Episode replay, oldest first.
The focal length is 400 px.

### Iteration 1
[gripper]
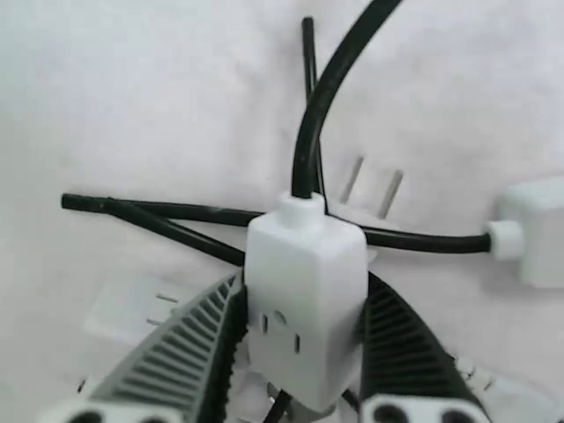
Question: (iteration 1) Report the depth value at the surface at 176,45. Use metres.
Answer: 0.101 m


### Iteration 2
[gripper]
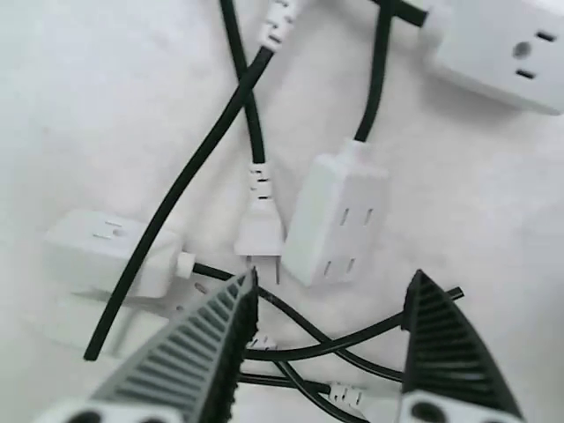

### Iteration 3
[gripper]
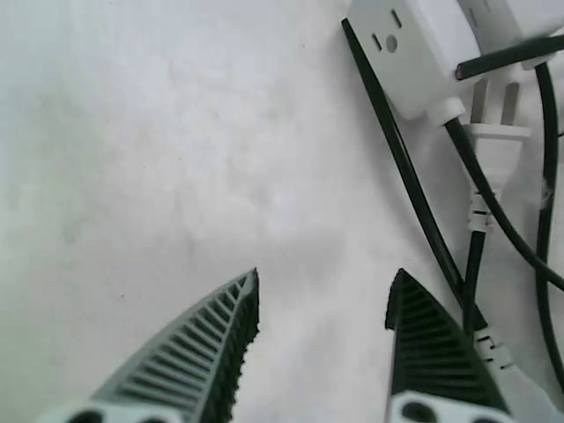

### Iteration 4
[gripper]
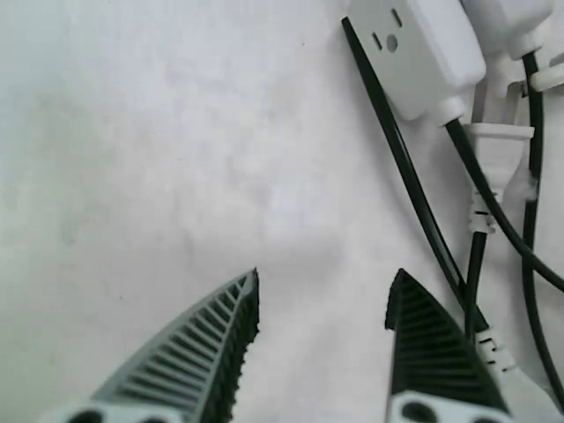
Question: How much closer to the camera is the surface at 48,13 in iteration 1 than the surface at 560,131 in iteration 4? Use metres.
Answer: 0.033 m

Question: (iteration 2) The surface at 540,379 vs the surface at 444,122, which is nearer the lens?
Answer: the surface at 444,122

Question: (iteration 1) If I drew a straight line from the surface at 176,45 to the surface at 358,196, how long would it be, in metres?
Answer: 0.063 m

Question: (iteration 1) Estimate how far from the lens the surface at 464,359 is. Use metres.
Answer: 0.133 m

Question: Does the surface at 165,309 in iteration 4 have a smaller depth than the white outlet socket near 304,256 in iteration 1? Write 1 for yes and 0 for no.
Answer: 0

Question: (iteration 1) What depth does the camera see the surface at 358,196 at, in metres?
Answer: 0.116 m

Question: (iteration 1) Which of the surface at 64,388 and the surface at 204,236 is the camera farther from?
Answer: the surface at 64,388

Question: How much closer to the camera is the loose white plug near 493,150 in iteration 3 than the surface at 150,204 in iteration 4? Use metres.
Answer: 0.021 m

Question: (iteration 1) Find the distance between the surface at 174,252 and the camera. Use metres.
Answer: 0.123 m

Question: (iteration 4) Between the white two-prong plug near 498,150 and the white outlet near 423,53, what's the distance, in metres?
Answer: 0.039 m

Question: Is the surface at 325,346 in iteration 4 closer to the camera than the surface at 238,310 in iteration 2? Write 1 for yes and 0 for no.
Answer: 0

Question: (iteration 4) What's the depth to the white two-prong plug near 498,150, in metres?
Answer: 0.126 m

